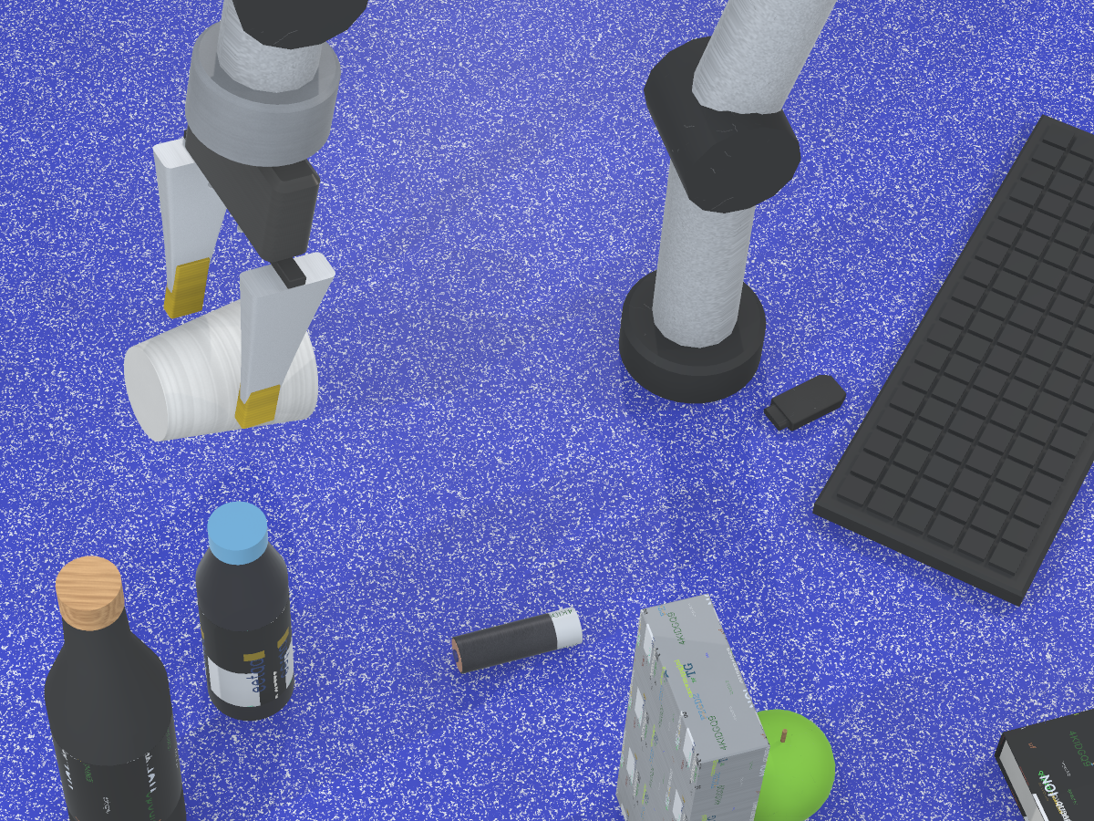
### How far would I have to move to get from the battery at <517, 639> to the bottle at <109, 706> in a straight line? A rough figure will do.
1 ft

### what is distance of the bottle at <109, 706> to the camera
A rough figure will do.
4 ft

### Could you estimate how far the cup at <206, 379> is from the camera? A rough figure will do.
5 ft

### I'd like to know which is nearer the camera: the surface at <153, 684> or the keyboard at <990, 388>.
the surface at <153, 684>

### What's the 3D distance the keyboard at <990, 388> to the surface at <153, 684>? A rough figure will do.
2 ft

